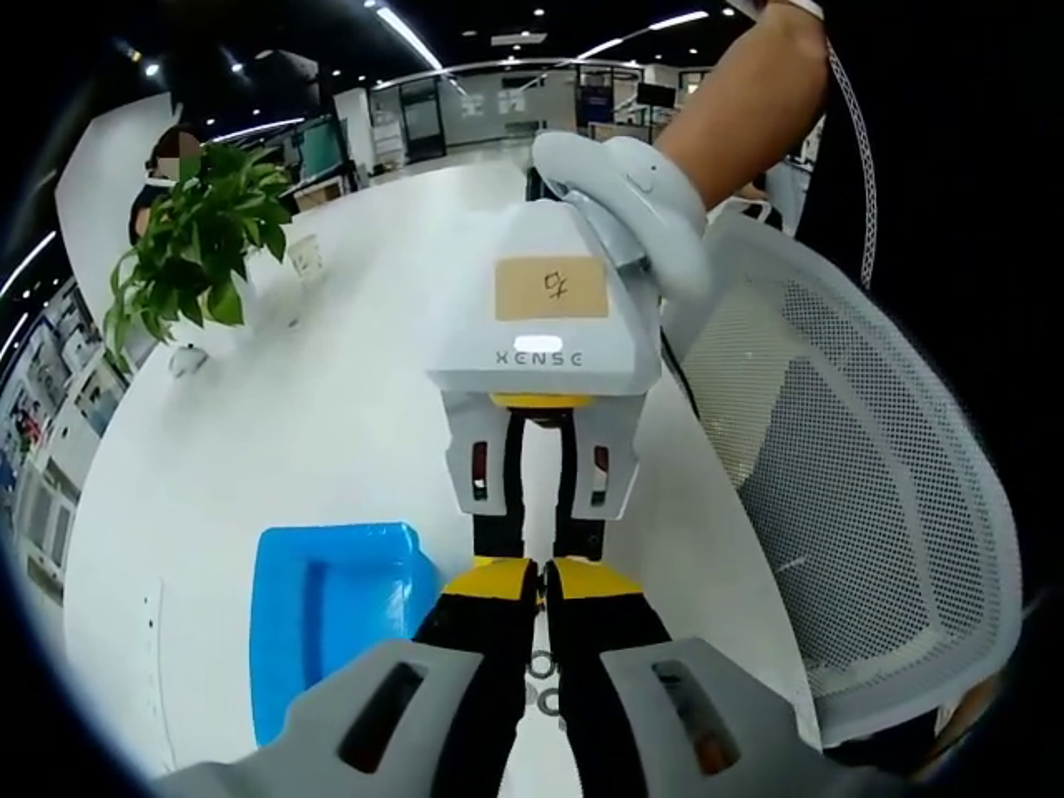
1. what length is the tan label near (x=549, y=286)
I make the tan label near (x=549, y=286) about 2.6 centimeters.
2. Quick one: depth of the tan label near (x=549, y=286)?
Looks like 7.9 centimeters.
